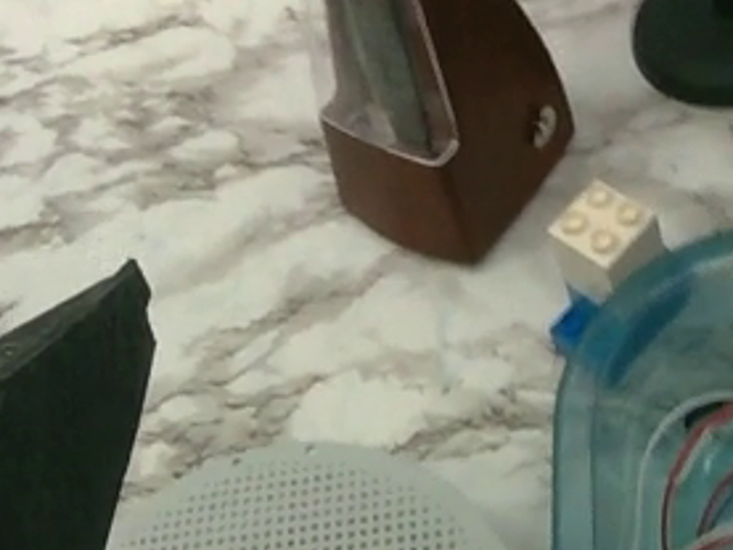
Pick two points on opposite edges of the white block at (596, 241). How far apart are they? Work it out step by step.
Real size: about 4.3 cm
Edge pixels: (561, 270), (642, 206)
Size in pixels = sqrt((642 - 561)^2 + (270 - 206)^2) = 103 px
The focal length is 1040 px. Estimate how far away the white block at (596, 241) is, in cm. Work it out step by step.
Distance from the camera = focal length * real size / size in pixels = 1040 * 4.3 / 103 = 43.4 cm
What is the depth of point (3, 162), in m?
0.647
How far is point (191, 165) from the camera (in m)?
0.606
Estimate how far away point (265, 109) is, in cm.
62.1
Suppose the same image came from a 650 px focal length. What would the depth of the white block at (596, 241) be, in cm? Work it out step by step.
Distance from the camera = focal length * real size / size in pixels = 650 * 4.3 / 103 = 27.1 cm
